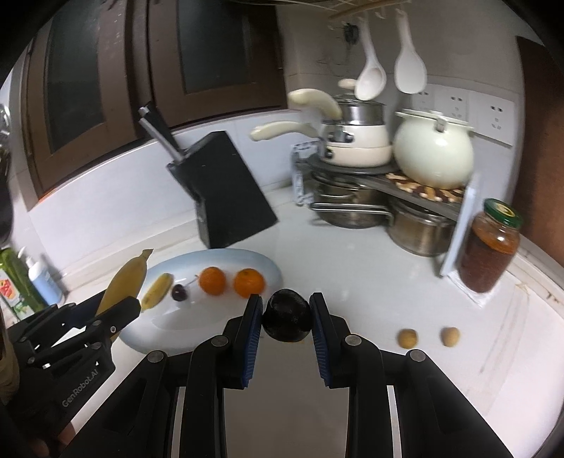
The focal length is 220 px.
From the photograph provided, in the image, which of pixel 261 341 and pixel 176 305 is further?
pixel 176 305

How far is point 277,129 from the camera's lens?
13.31 inches

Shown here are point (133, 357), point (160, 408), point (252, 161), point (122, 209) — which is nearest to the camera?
point (160, 408)

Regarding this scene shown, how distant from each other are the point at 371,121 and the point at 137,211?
1.783 feet

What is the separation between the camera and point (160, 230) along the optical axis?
1.510ft

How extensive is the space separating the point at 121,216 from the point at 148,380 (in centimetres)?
49.5

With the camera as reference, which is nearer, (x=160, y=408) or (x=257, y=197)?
(x=160, y=408)

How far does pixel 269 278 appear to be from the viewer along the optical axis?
0.343 m

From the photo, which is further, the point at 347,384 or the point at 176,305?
the point at 176,305

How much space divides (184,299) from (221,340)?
30.0cm

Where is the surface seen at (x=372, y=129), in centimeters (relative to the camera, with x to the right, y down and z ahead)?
(17.1, -22.0, 36.0)

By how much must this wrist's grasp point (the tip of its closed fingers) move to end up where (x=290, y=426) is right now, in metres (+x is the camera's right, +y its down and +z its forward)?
(0.005, 0.159, 0.039)

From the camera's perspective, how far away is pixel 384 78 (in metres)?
0.286

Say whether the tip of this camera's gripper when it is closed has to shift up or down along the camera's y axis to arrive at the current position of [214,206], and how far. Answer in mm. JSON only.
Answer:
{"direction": "up", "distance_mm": 103}

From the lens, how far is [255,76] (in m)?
0.456

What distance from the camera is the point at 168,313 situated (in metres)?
0.307

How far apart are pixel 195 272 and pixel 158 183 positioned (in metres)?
0.224

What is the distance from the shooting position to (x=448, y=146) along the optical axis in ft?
0.800

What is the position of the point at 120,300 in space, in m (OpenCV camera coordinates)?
(-0.132, 0.047, 0.133)

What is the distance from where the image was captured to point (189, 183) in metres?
0.349

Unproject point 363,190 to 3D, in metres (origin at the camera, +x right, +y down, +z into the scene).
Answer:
(0.155, -0.102, 0.403)

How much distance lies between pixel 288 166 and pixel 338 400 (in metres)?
0.537

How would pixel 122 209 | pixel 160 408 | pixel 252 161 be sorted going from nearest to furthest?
pixel 160 408
pixel 122 209
pixel 252 161

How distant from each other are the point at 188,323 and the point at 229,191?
0.250m

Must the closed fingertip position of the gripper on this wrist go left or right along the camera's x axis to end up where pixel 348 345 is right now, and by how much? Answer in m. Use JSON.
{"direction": "right", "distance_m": 0.022}

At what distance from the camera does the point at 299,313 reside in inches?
4.14

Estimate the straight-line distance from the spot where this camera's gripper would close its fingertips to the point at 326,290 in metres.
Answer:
0.215
